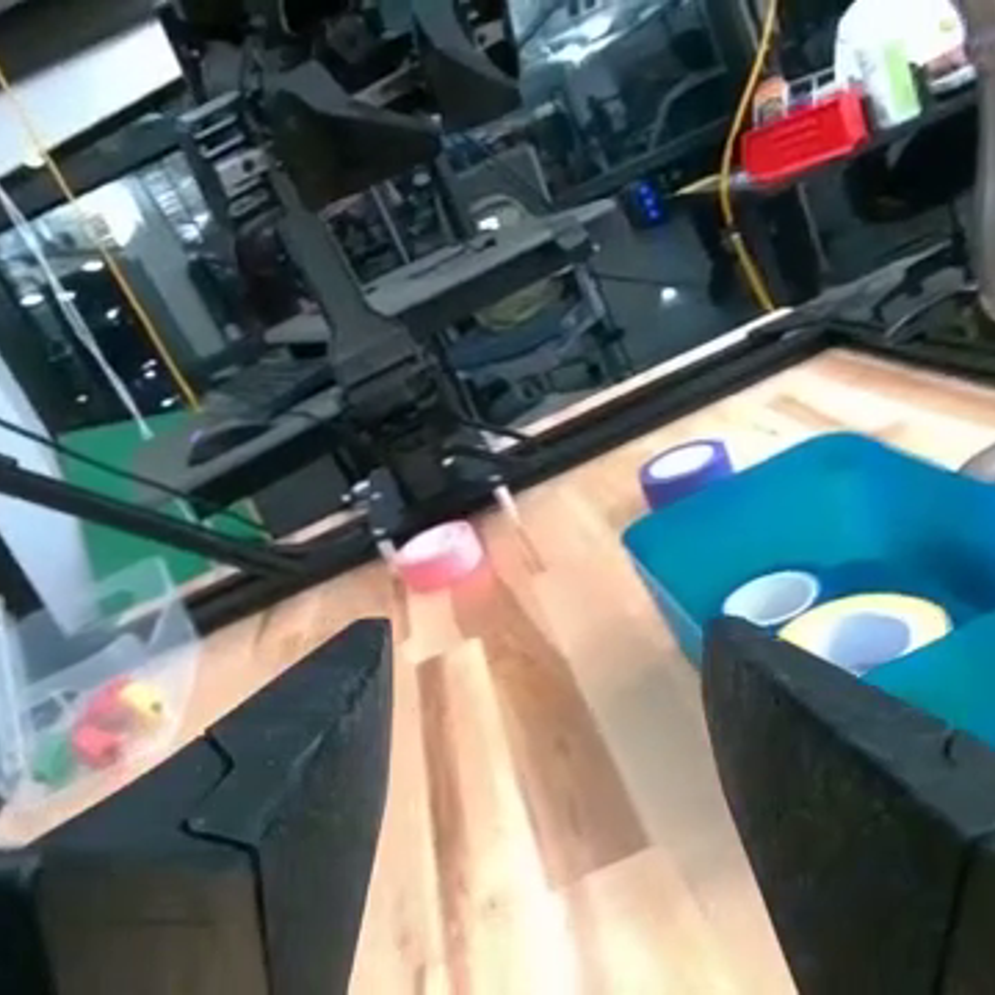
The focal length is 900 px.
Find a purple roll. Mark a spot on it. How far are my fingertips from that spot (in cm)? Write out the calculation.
Where the fingertips would meet: pixel (566, 657), depth ≈ 10.9 cm
Purple roll: pixel (670, 474), depth ≈ 60.6 cm
Forward = object depth − fingertip depth = 60.6 − 10.9 = 49.7 cm
Right of the fingertips ≈ 11.8 cm
Down from the fingertips ≈ -3.9 cm
Straight-line distance = √(forward² + right² + down²) = √(49.7² + 11.8² + (-3.9)²) = 51.2 cm
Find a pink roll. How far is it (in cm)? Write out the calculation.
Location: (443, 554)
Edges: (401, 576), (477, 538)
Size in pixels = √((477 − 401)² + (576 − 538)²) = 85 px
True size ≈ 6.3 cm
Distance = focal length × true size ÷ size in pixels = 900 × 6.3 ÷ 85 = 66.7 cm
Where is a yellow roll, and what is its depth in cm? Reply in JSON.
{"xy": [860, 631], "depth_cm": 33.2}
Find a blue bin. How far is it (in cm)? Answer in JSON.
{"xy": [841, 501], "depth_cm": 45.2}
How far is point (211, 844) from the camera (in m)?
0.058
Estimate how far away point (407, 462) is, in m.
0.762
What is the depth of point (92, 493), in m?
0.737
